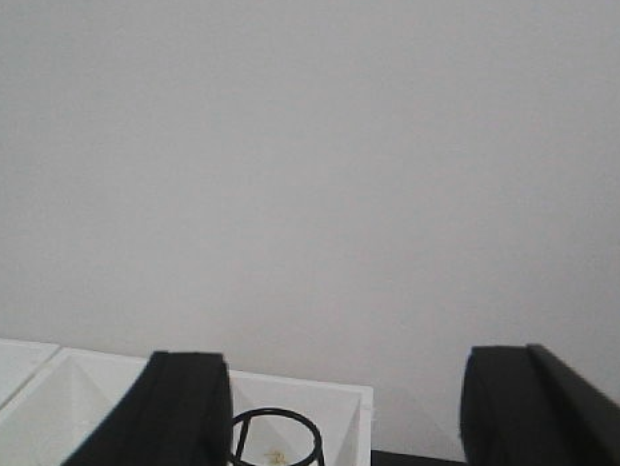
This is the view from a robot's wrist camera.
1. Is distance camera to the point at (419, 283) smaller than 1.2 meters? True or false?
true
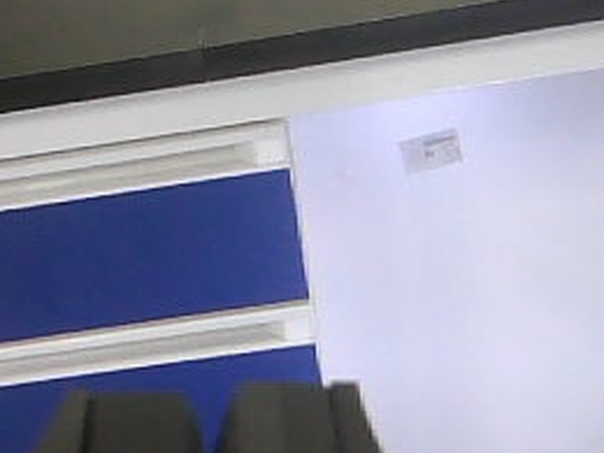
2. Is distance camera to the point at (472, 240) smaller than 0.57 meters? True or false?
false
